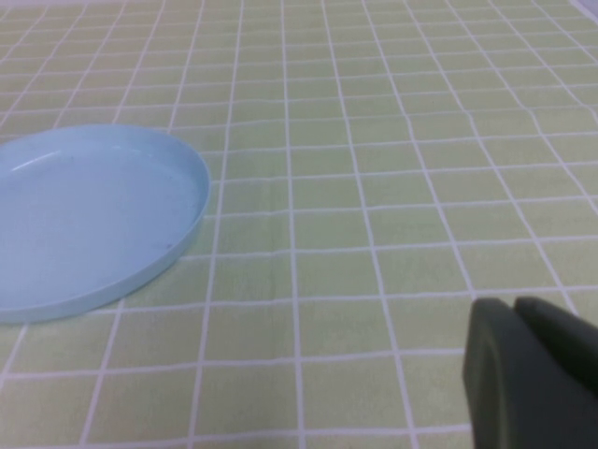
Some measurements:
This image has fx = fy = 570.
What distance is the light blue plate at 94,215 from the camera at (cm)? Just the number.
39.8
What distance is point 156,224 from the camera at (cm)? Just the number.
38.8
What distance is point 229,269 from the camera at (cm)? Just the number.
35.9
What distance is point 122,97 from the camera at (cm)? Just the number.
54.5
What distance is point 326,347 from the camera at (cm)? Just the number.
31.0
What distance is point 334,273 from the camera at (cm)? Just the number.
35.4
